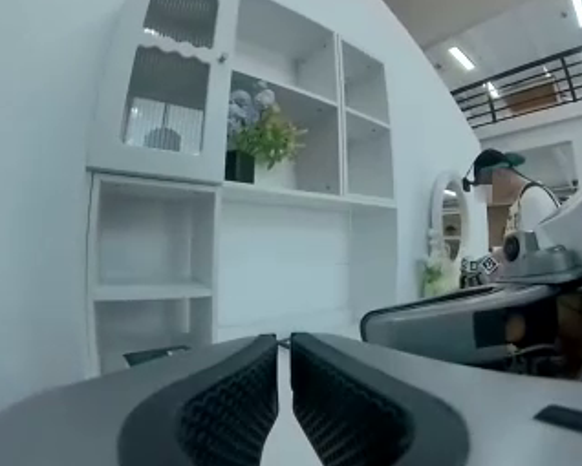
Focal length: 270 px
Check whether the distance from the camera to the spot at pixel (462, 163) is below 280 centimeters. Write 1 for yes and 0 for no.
1
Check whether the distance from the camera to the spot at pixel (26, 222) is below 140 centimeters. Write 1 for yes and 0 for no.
1
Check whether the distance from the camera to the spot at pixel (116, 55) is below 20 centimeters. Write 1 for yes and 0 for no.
0
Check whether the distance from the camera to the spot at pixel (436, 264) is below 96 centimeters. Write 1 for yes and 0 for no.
0
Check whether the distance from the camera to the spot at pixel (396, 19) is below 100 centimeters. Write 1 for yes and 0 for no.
0
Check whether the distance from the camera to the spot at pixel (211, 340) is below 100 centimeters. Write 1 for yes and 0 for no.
1
